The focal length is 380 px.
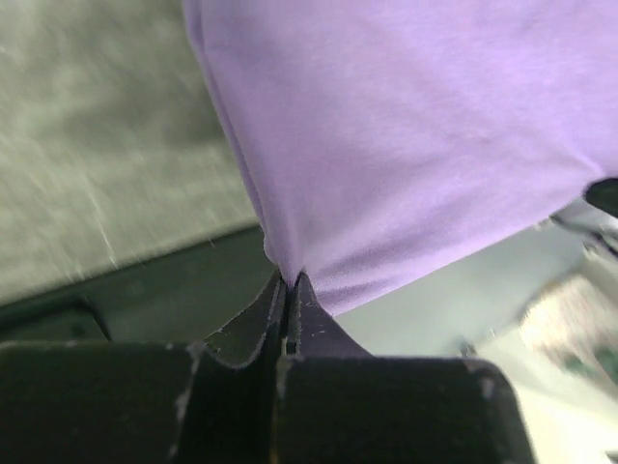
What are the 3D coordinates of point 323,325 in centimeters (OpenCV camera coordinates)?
(0.4, 2.2, 9.1)

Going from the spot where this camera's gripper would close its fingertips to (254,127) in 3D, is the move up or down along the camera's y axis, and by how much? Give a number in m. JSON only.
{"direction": "up", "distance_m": 0.062}

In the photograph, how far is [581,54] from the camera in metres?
0.18

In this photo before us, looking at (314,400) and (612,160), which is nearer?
(314,400)

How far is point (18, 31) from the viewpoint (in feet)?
0.42

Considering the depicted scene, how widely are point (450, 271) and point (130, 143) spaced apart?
38.5cm

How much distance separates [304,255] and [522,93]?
0.13 metres

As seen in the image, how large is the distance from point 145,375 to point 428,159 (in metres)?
0.17

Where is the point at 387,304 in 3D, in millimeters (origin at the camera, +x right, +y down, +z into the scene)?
(89, 77, 422)

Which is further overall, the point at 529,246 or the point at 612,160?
the point at 529,246

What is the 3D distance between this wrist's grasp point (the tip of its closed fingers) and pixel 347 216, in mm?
42

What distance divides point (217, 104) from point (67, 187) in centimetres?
8.0

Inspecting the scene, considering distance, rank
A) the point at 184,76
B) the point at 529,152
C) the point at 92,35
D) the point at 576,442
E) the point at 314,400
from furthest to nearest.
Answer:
the point at 576,442, the point at 529,152, the point at 184,76, the point at 92,35, the point at 314,400

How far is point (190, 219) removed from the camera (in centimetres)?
21.5

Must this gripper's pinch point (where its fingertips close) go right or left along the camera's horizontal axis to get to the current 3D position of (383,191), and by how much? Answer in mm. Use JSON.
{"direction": "right", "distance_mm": 42}

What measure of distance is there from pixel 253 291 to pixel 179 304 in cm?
5.3

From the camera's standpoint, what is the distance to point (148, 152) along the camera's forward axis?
17.7 cm

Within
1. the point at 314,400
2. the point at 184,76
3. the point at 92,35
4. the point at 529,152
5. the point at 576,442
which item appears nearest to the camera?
the point at 314,400

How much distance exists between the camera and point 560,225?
0.55 m

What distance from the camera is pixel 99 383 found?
3.1 cm

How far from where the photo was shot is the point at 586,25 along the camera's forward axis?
0.573 ft

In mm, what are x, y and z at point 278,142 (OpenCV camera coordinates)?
(-12, -39, 161)

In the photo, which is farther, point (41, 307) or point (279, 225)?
point (41, 307)

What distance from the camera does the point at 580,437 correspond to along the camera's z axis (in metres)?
0.92

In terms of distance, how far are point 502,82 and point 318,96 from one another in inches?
3.59

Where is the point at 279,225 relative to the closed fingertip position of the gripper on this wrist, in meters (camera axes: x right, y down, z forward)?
(-0.006, -0.021, 0.008)

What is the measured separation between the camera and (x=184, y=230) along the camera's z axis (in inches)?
8.57
